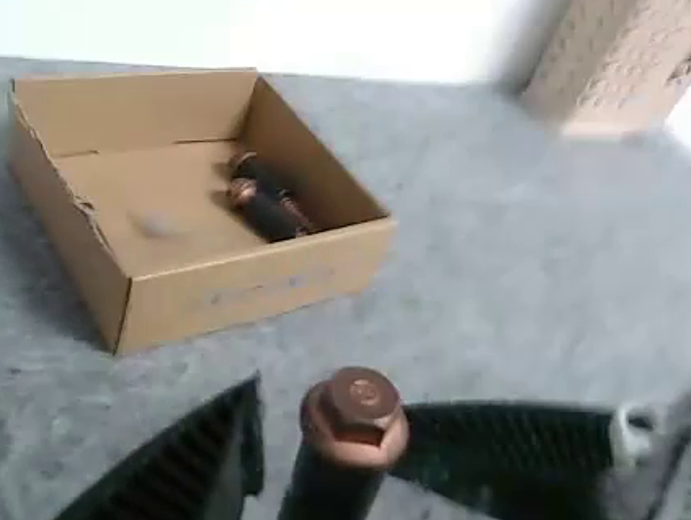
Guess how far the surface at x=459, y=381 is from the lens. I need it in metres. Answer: 0.391 metres
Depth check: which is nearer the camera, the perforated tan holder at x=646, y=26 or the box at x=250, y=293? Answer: the box
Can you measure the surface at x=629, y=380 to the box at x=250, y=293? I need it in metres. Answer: 0.238 metres
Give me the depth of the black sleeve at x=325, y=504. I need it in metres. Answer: 0.122 metres
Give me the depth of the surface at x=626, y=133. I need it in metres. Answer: 0.707 metres
